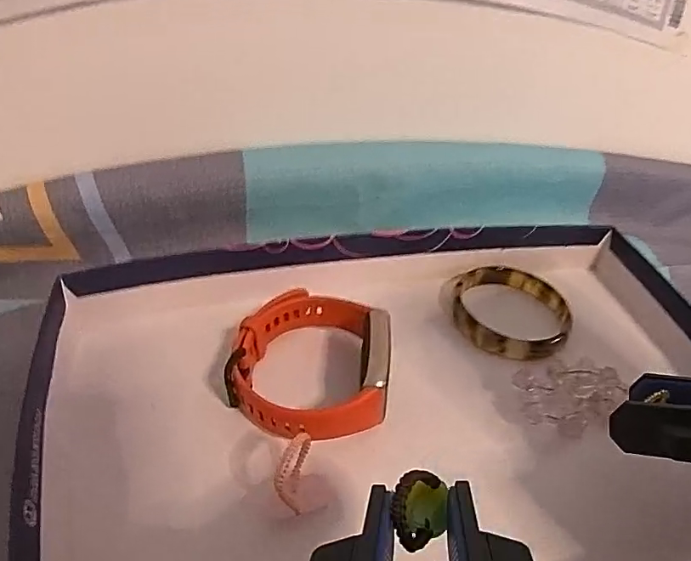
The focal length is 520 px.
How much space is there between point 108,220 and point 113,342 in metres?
0.08

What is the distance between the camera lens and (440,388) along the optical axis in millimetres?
208

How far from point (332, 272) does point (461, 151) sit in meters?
0.13

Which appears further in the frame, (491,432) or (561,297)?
(561,297)

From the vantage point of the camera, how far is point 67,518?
14.7cm

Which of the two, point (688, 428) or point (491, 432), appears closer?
point (688, 428)

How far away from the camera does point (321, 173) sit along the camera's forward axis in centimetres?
29.3

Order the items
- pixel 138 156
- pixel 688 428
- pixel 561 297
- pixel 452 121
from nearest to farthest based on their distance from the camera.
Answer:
pixel 688 428 < pixel 561 297 < pixel 138 156 < pixel 452 121

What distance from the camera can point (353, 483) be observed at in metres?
0.17

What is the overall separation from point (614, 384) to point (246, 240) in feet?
0.69

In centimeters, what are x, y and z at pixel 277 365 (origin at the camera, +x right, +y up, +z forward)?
(-2.8, -3.4, 21.1)

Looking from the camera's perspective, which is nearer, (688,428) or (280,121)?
(688,428)

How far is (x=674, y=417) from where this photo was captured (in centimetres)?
13.6

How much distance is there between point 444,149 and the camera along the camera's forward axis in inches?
12.44

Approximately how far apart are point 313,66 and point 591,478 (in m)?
0.25

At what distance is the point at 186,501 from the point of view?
160 mm

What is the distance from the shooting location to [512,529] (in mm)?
158

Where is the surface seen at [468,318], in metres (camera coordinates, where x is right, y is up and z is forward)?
(0.056, -0.017, 0.232)

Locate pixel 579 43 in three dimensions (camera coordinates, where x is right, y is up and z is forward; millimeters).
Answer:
(150, 168, 305)

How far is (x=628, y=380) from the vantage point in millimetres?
219

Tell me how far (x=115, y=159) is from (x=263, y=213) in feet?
0.30

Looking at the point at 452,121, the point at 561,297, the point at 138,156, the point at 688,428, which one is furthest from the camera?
the point at 452,121

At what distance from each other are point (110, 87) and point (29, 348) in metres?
0.14
